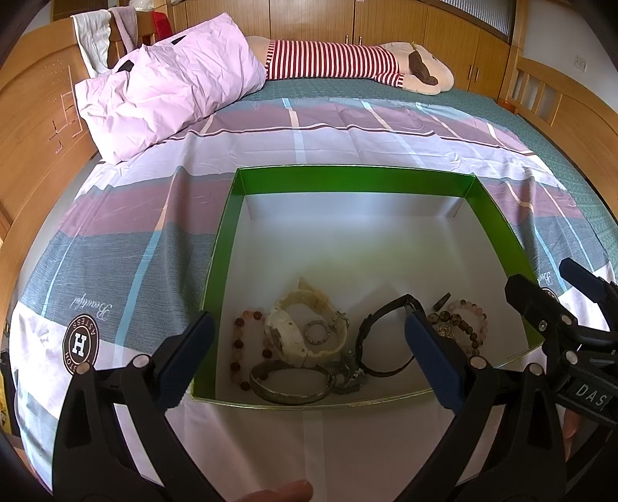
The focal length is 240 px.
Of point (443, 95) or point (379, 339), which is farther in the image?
point (443, 95)

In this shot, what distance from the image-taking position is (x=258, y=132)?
0.42m

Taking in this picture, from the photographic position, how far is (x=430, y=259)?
242 millimetres

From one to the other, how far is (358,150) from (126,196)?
16.30 inches

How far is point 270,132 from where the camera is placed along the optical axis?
422 millimetres

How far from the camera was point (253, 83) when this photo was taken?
56.8 centimetres

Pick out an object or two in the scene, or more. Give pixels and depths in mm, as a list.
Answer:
- bedspread (116, 247): 248 mm
- green-walled box (228, 247): 191 mm
- plush toy (332, 62): 695 mm

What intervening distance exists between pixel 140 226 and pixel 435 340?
351 mm

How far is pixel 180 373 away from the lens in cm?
6.8

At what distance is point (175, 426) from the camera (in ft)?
0.44

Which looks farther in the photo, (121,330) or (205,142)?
(205,142)

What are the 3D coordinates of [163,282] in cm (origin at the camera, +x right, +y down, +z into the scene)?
(-15.7, 4.0, 22.1)

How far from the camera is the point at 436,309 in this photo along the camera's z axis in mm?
204

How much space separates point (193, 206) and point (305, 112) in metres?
0.35

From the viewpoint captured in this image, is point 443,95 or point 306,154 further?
point 443,95

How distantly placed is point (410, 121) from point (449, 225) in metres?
0.36

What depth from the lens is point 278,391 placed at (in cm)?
16.2

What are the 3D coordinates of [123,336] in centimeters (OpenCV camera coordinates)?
(-19.4, 9.5, 17.8)
